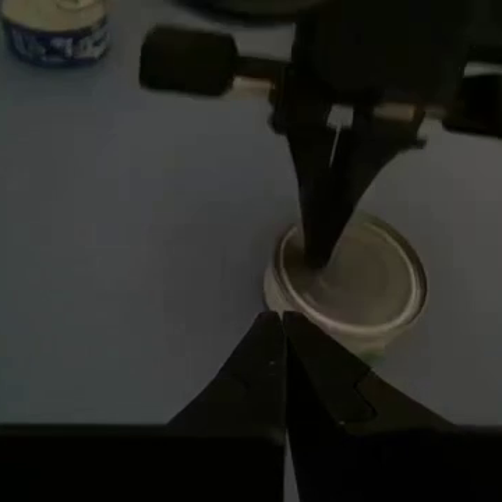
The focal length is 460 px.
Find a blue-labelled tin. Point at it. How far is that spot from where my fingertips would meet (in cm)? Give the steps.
Where the fingertips would meet: at (277, 331), depth ≈ 10.9 cm
Blue-labelled tin: at (55, 28), depth ≈ 33.8 cm
Ahead = object depth - fingertip depth = 33.8 - 10.9 = 22.9 cm
Right of the fingertips ≈ -14.4 cm
Down from the fingertips ≈ -18.7 cm
Total distance = √(ahead² + right² + down²) = √(22.9² + (-14.4)² + (-18.7)²) = 32.9 cm
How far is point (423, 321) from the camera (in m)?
0.268
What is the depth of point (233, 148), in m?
0.334
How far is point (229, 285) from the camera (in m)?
0.264
